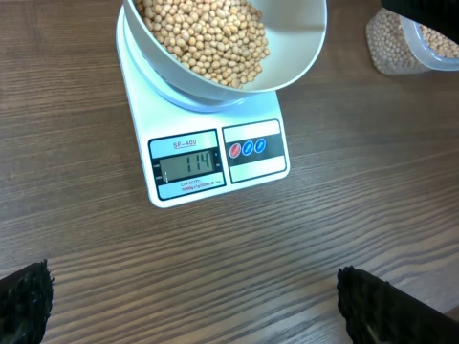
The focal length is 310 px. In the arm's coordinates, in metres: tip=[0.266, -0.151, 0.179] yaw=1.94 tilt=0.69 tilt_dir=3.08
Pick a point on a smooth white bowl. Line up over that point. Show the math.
Smooth white bowl: at (294, 20)
Going straight down, the gripper lands at: (129, 243)
Gap right in the image ≈ 0.128 m
Gap up in the image ≈ 0.199 m
Image right, in the arm's axes = (cos(yaw), sin(yaw)) = (cos(1.94), sin(1.94)) = (-0.361, 0.933)
Image up, in the arm's axes = (-sin(yaw), cos(yaw)) = (-0.933, -0.361)
Move = gap right × image right + gap up × image up = 0.128 × (-0.361, 0.933) + 0.199 × (-0.933, -0.361) = (-0.232, 0.048) m
Target = tip + move = (0.266, -0.151) + (-0.232, 0.048) = (0.034, -0.103) m
Length of the move = √((-0.232)² + 0.048²) = 0.237 m
Lined up to begin with (within 0.02 m)? 0.237 ≥ 0.02, so no
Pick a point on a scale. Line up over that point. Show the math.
Scale: at (213, 141)
Going straight down, the gripper lands at: (129, 243)
Gap right in the image ≈ 0.072 m
Gap up in the image ≈ 0.094 m
Image right, in the arm's axes = (cos(yaw), sin(yaw)) = (cos(1.94), sin(1.94)) = (-0.361, 0.933)
Image up, in the arm's axes = (-sin(yaw), cos(yaw)) = (-0.933, -0.361)
Move = gap right × image right + gap up × image up = 0.072 × (-0.361, 0.933) + 0.094 × (-0.933, -0.361) = (-0.114, 0.033) m
Target = tip + move = (0.266, -0.151) + (-0.114, 0.033) = (0.152, -0.118) m
Length of the move = √((-0.114)² + 0.033²) = 0.119 m
Lined up to begin with (within 0.02 m)? 0.119 ≥ 0.02, so no
